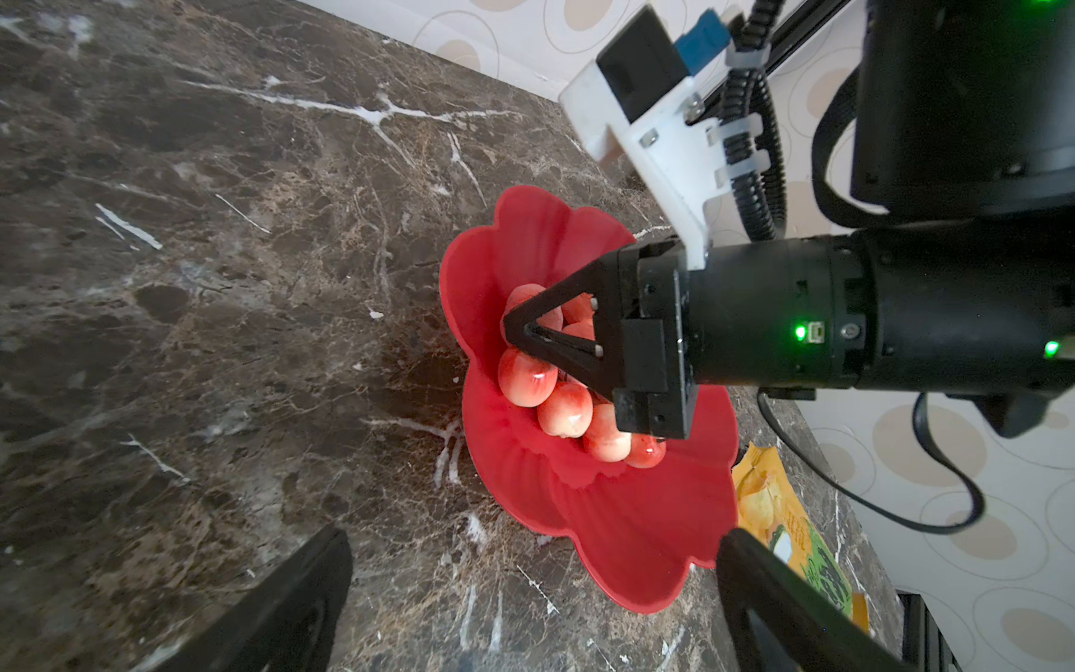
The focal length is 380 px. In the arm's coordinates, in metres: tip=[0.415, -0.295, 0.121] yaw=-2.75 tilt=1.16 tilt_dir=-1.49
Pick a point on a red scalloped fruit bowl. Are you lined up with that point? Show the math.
Red scalloped fruit bowl: pixel (647, 521)
Going straight down, the gripper lands at: (393, 573)
Gap right in the picture ≈ 0.145 m
Gap up in the picture ≈ 0.029 m
Picture right, in the arm's axes = (cos(yaw), sin(yaw)) = (cos(-2.75), sin(-2.75)) = (-0.924, -0.382)
Picture up, in the arm's axes = (-sin(yaw), cos(yaw)) = (0.382, -0.924)
Move = gap right * picture right + gap up * picture up = 0.145 * (-0.924, -0.382) + 0.029 * (0.382, -0.924) = (-0.123, -0.082) m
New position = tip + move = (0.415, -0.295) + (-0.123, -0.082) = (0.292, -0.377) m
Length of the move = sqrt((-0.123)^2 + (-0.082)^2) = 0.148 m
Lined up (within 0.02 m)? 0.148 >= 0.02, so no
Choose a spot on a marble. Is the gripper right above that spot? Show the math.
Marble: pixel (252, 164)
Going straight down, the gripper lands at: (393, 573)
Gap right in the picture ≈ -0.116 m
Gap up in the picture ≈ 0.177 m
Picture right, in the arm's axes = (cos(yaw), sin(yaw)) = (cos(-2.75), sin(-2.75)) = (-0.924, -0.382)
Picture up, in the arm's axes = (-sin(yaw), cos(yaw)) = (0.382, -0.924)
Move = gap right * picture right + gap up * picture up = -0.116 * (-0.924, -0.382) + 0.177 * (0.382, -0.924) = (0.175, -0.119) m
New position = tip + move = (0.415, -0.295) + (0.175, -0.119) = (0.590, -0.414) m
Length of the move = sqrt(0.175^2 + (-0.119)^2) = 0.212 m
Lined up (within 0.02 m)? 0.212 >= 0.02, so no
